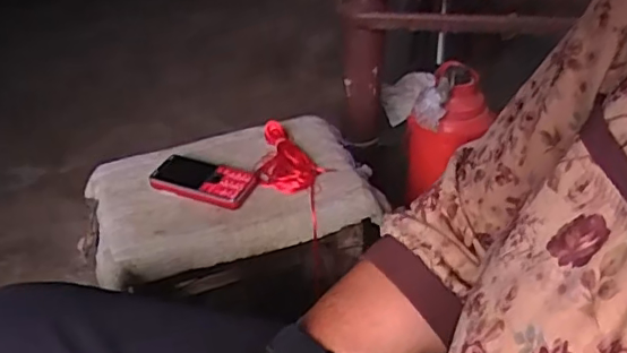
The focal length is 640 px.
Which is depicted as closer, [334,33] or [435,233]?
[435,233]

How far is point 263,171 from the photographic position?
30.57 inches

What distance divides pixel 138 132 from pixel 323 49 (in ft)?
1.583

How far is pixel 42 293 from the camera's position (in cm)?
47.9

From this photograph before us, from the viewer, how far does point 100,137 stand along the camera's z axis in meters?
1.497

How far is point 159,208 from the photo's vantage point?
28.58 inches

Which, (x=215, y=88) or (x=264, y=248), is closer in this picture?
(x=264, y=248)

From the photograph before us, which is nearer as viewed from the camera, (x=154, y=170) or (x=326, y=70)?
(x=154, y=170)

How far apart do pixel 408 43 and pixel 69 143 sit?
0.813 meters

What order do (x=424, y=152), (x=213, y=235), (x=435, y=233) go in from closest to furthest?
(x=435, y=233) → (x=213, y=235) → (x=424, y=152)

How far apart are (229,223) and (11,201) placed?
2.212ft

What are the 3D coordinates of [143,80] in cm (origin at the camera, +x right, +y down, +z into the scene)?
(-38.6, -21.7, 144.1)

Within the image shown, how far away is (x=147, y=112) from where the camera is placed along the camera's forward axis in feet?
4.759

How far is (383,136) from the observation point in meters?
1.154

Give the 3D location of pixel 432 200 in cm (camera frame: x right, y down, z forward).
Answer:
(7.3, 1.5, 39.0)

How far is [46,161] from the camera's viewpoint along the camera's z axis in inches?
58.97

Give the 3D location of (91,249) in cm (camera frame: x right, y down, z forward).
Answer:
(-25.2, 8.3, 72.0)

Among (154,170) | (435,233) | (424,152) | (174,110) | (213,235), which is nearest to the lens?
(435,233)

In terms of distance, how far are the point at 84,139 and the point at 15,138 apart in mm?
154

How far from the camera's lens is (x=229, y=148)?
0.822m

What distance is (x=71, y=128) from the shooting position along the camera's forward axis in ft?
4.867

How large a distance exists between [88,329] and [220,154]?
1.302 ft

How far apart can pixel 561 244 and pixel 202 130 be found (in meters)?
1.363
